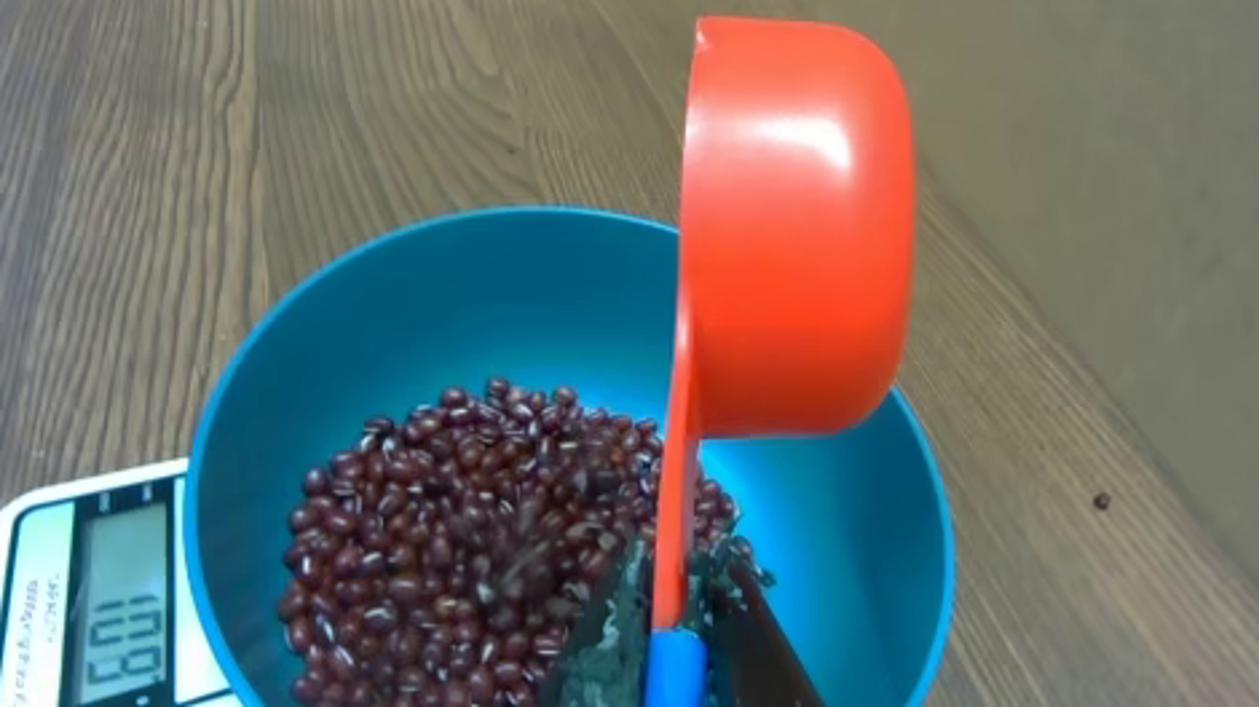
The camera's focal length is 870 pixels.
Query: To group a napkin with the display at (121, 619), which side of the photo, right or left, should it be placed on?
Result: left
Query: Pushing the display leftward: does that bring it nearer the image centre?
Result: no
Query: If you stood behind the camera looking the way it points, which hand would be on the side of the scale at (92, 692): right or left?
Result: left
